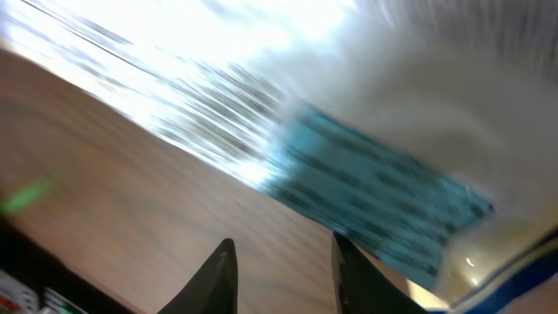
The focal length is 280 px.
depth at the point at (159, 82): 5.7 inches
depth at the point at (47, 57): 6.4 inches
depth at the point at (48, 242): 11.0 inches
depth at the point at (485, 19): 3.6 inches
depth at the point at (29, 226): 10.9 inches
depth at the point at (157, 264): 9.0 inches
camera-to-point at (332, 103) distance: 4.7 inches
